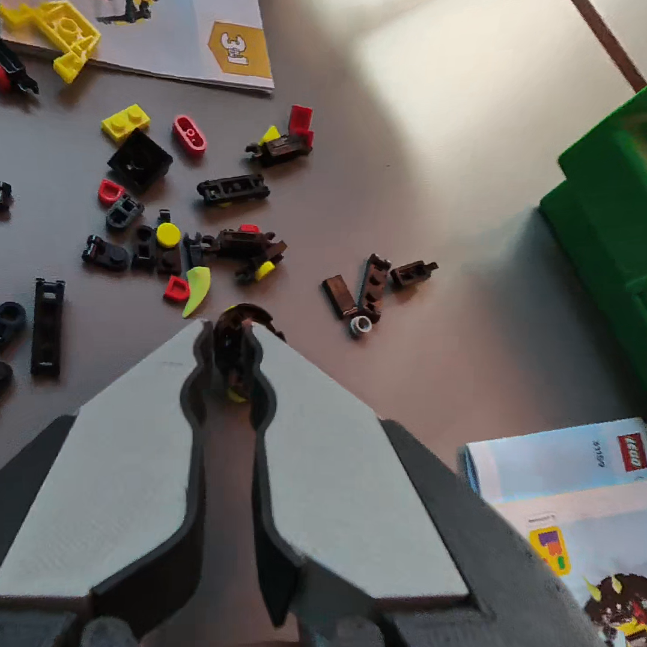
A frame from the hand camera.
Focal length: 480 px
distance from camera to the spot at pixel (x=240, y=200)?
roughly 18.1 centimeters
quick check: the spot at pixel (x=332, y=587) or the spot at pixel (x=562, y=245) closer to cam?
the spot at pixel (x=332, y=587)
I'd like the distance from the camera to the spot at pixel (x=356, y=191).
roughly 21.6 centimeters
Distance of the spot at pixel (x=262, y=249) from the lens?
roughly 17.4 centimeters
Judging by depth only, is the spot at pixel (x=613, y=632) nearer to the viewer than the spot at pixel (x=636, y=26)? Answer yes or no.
yes
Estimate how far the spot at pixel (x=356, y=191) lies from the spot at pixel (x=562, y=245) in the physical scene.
roughly 11.2 centimeters
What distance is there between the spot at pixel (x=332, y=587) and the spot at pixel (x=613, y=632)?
roughly 18.0 centimeters
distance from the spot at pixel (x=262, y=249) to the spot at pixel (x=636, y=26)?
roughly 35.7 centimeters
